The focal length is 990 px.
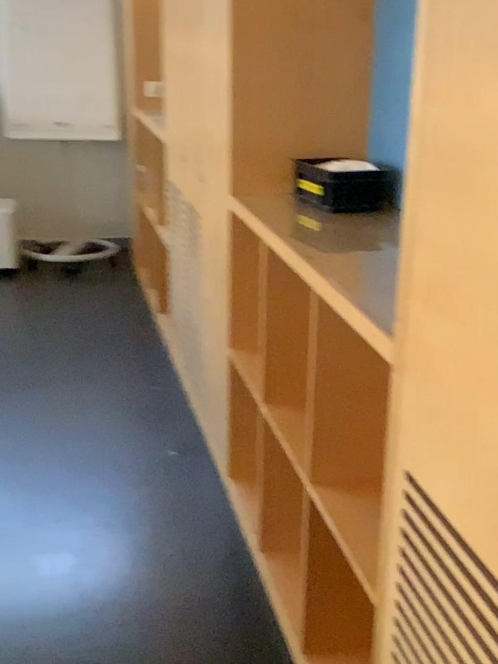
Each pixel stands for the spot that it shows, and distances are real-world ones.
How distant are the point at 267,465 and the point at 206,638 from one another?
59 centimetres

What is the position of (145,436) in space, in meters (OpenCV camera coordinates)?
(-0.42, 0.43, 4.01)

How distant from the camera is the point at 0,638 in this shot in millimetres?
2661

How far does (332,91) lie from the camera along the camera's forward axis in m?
3.18

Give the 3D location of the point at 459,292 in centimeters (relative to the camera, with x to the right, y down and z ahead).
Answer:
(31, -6, 145)

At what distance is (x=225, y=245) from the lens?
11.8 feet

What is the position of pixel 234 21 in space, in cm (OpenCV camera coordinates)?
(-4, -92, 304)

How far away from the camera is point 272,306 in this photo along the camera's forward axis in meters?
2.94

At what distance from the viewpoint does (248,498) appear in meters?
3.37

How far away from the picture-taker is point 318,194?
113 inches

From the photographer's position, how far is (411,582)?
1.71 metres

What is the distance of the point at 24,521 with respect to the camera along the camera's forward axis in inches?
130

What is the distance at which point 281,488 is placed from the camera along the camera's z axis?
9.42 feet

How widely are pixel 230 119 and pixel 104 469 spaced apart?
139 cm
